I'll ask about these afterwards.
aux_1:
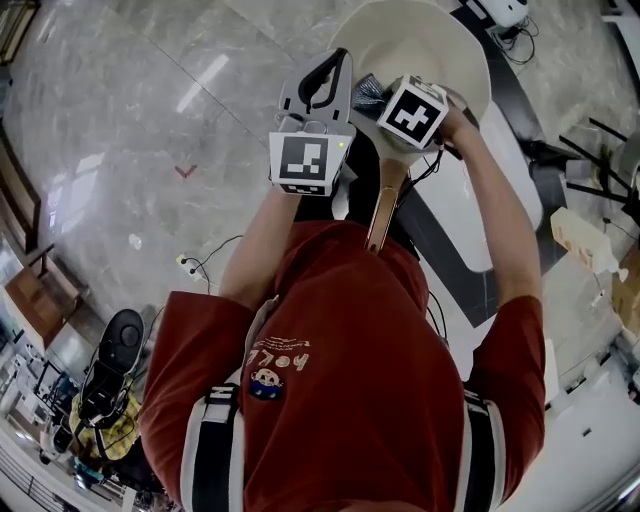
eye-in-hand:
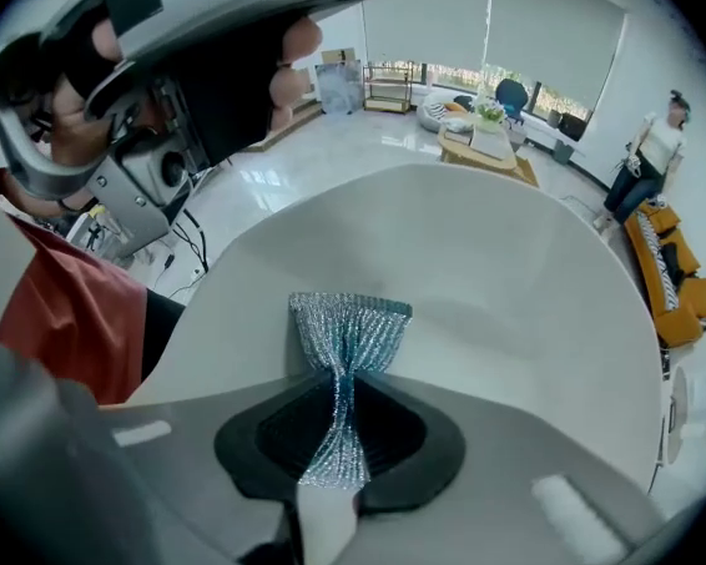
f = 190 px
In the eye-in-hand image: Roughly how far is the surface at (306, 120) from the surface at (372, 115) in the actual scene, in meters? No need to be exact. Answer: 1.0
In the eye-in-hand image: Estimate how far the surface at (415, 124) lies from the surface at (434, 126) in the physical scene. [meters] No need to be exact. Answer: 0.3
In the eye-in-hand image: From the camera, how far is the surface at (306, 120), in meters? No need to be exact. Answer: 2.3
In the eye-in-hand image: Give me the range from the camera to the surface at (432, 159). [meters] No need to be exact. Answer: 1.6
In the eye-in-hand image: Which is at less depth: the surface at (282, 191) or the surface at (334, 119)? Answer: surface at (282, 191)
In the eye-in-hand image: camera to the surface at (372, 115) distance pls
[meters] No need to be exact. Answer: 2.2
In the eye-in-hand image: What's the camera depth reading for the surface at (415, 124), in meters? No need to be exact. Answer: 2.0
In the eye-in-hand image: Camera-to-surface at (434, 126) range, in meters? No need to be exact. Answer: 1.8
